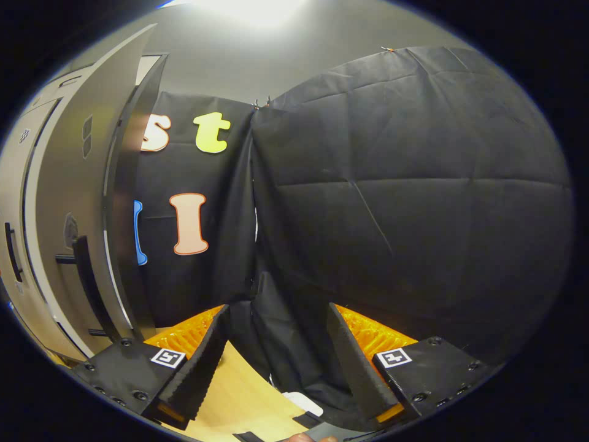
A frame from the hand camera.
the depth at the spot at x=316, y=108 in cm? In this image, the depth of the spot at x=316, y=108 is roughly 60.3 centimetres.
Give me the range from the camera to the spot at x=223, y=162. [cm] The spot at x=223, y=162 has a depth from the camera of 84.1 centimetres.
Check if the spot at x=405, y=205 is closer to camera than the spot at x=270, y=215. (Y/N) Y.
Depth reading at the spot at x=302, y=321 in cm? The spot at x=302, y=321 appears at a camera distance of 74.4 centimetres.
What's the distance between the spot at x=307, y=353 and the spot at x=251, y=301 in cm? In the real scene, the spot at x=307, y=353 and the spot at x=251, y=301 are separated by 40.7 centimetres, point to point.
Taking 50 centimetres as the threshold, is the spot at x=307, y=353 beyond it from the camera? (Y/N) Y.
